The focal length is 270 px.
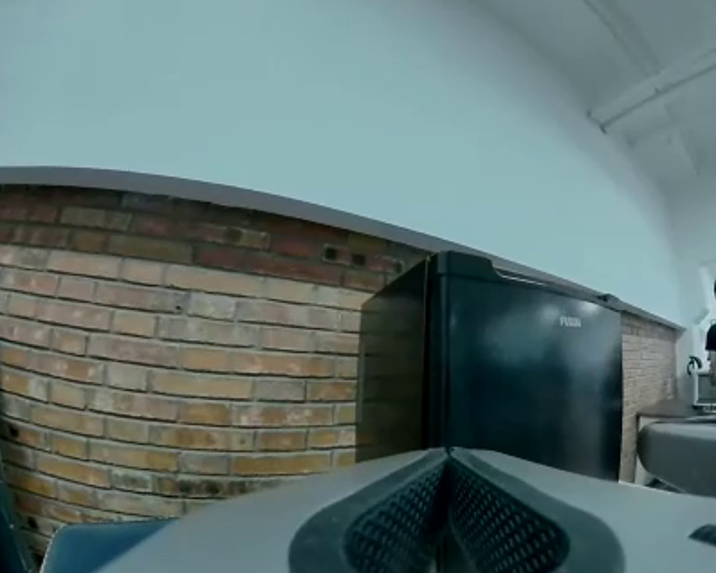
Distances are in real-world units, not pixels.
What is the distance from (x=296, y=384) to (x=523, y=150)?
116.1 centimetres

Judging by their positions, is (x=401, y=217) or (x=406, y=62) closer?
(x=401, y=217)

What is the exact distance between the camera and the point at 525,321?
288 mm

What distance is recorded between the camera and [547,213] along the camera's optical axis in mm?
882

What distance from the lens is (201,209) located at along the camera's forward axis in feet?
2.237

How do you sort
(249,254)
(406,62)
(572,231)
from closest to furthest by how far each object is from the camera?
(249,254) < (406,62) < (572,231)

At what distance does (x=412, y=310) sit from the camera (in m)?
0.346

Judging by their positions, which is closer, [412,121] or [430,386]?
[430,386]

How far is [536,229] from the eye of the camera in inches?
33.10

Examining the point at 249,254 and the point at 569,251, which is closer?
the point at 249,254

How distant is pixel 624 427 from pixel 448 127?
1.864 m

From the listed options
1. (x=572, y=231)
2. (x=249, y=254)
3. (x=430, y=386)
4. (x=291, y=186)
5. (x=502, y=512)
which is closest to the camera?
(x=502, y=512)

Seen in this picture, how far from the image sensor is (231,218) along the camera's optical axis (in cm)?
69.8

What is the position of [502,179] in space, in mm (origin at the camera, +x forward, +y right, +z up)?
(834, 478, 390)

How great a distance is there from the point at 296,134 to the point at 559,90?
1.676 metres

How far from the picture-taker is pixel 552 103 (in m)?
1.119

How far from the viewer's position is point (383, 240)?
2.608ft

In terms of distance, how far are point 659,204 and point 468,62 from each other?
7.852 ft

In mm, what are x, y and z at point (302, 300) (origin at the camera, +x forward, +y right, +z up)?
(699, -139, -32)

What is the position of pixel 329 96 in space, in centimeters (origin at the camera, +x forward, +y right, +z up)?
(69.5, -10.3, 51.2)

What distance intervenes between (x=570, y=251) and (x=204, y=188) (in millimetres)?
1225

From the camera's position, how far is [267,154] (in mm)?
615

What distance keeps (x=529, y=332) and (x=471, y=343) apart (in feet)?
0.295
